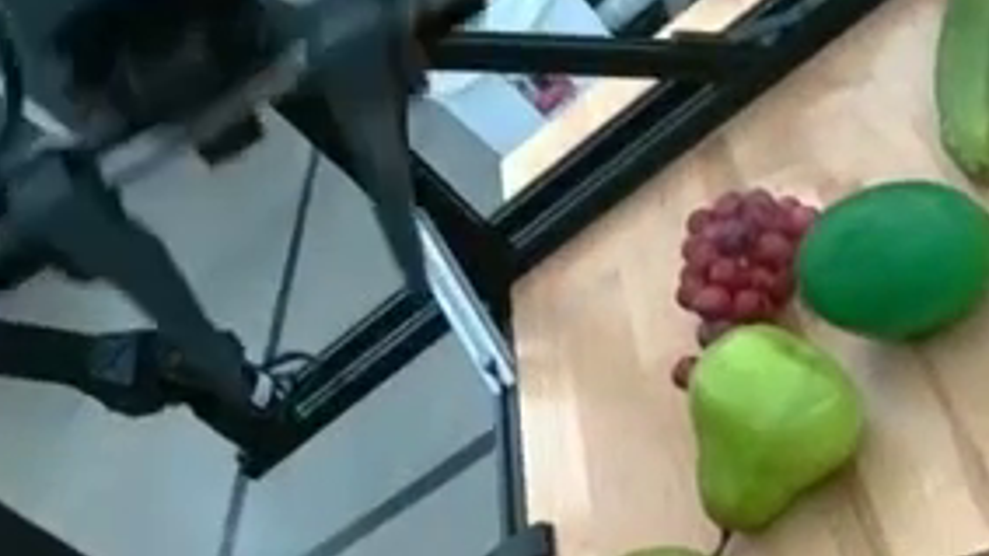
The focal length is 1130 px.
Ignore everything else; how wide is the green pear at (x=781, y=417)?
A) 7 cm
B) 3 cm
A
